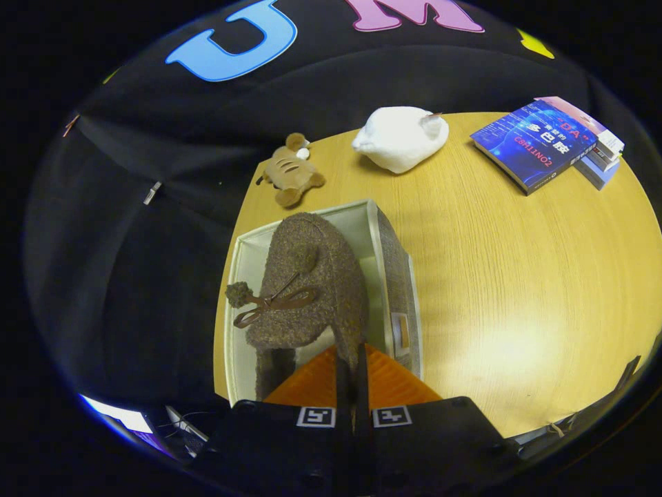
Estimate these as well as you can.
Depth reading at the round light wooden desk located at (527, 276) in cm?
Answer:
Approx. 23 centimetres
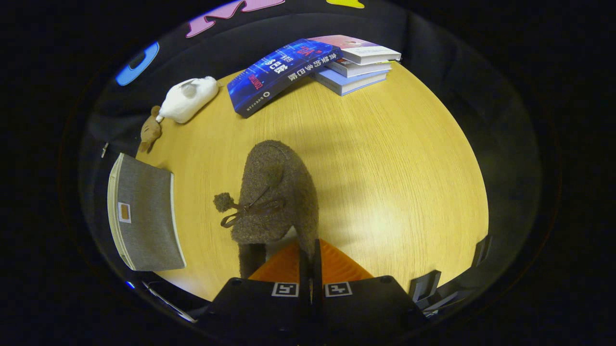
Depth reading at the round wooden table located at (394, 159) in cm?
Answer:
Approx. 22 centimetres
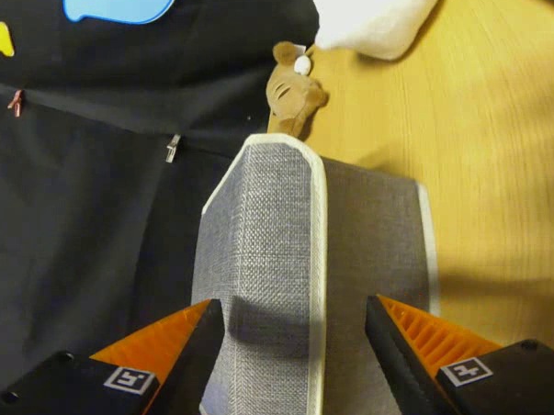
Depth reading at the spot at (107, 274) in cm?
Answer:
Approx. 90 centimetres
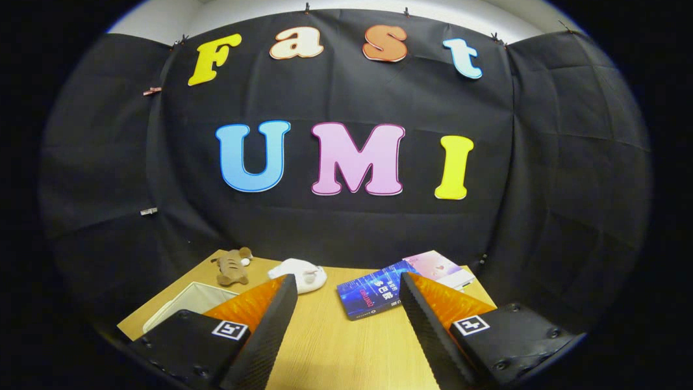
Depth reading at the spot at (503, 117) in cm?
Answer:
Approx. 72 centimetres
